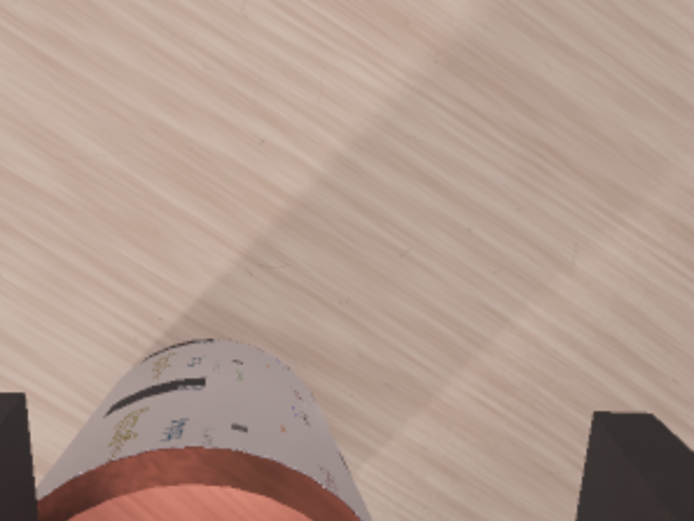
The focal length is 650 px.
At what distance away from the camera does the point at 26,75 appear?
19.2 centimetres

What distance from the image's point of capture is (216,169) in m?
0.20

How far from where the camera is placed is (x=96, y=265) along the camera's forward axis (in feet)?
0.65

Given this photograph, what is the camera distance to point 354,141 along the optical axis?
21.0 centimetres

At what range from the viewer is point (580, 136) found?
22.3 cm

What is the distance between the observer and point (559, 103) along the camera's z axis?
22.2 centimetres

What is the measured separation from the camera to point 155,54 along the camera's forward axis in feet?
0.65
